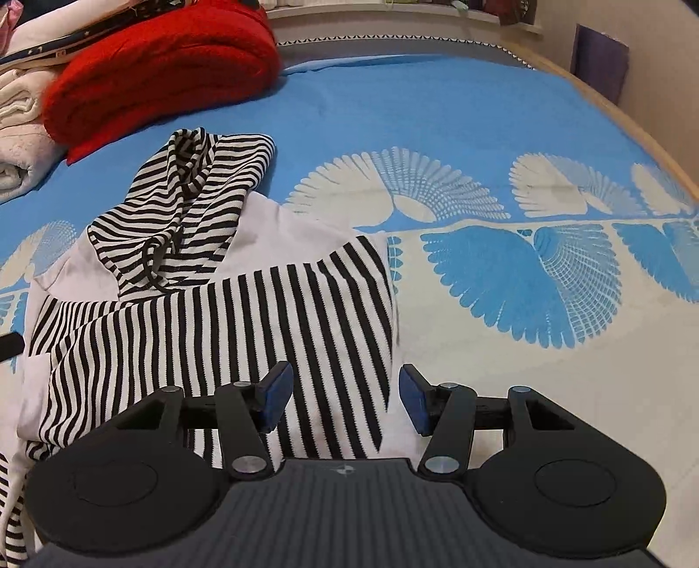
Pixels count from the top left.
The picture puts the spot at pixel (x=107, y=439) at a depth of 2 inches.
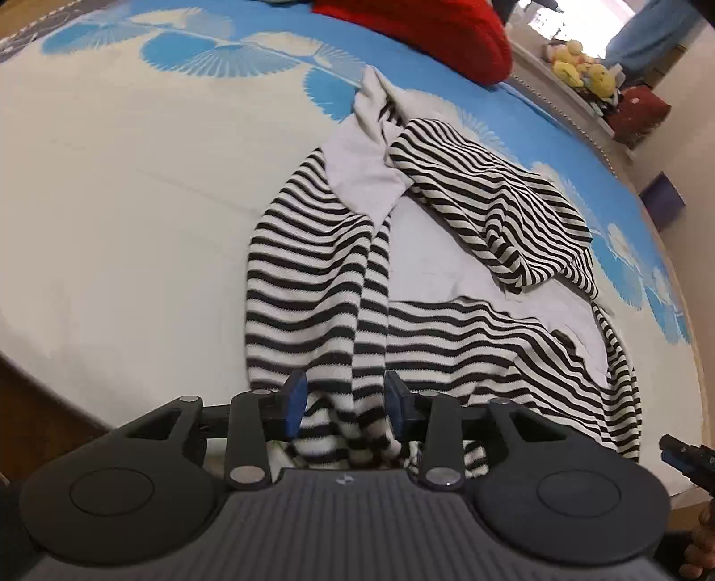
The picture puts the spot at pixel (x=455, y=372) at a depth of 10 inches.
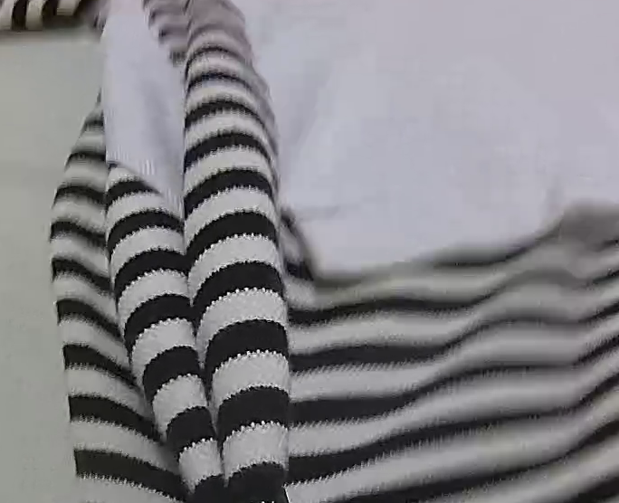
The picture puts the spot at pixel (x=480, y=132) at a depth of 10 inches.
